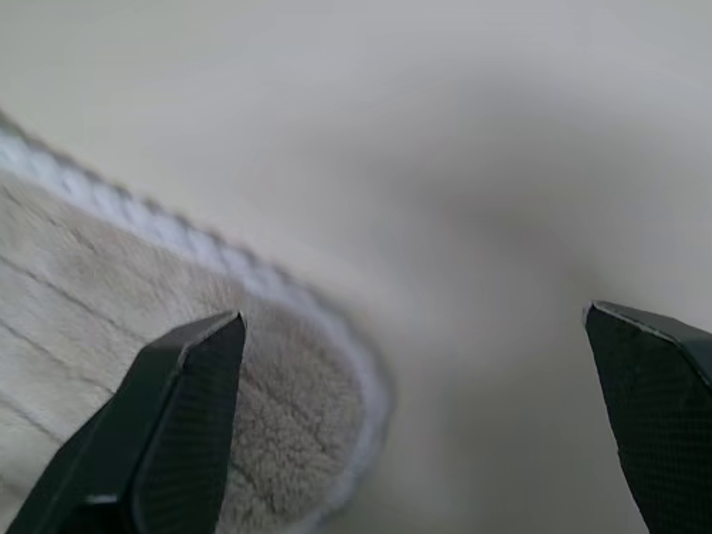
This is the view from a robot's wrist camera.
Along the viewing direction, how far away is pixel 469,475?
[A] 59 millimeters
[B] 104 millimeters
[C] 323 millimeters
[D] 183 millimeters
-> [B] 104 millimeters
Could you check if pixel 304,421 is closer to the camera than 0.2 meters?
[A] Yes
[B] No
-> [A] Yes
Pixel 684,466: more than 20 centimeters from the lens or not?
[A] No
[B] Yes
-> [A] No
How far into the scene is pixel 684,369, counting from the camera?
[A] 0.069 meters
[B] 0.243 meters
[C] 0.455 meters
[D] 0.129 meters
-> [A] 0.069 meters
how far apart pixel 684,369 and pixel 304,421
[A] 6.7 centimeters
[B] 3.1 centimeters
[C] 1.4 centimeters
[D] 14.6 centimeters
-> [A] 6.7 centimeters
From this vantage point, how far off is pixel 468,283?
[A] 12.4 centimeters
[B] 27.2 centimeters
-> [A] 12.4 centimeters
